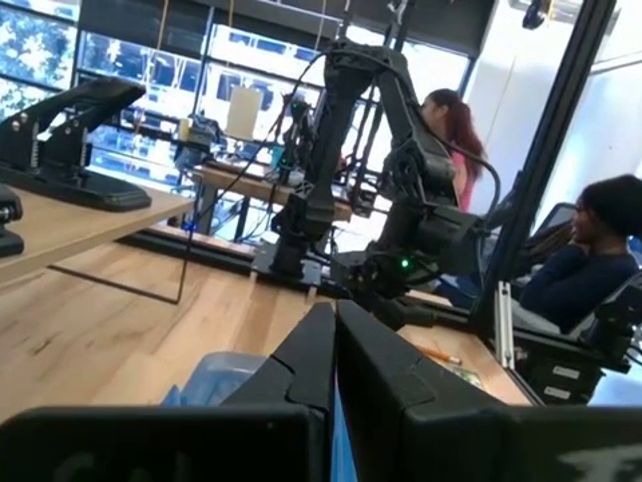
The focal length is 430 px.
Prompt: Depth to the point at <352, 68>, please.
Response: About 669 millimetres

Prompt: Estimate the distance from the camera to the point at <39, 204>.
Response: About 363 millimetres

Prompt: Estimate how far from the lens the point at <165, 287> is.
Response: About 633 millimetres

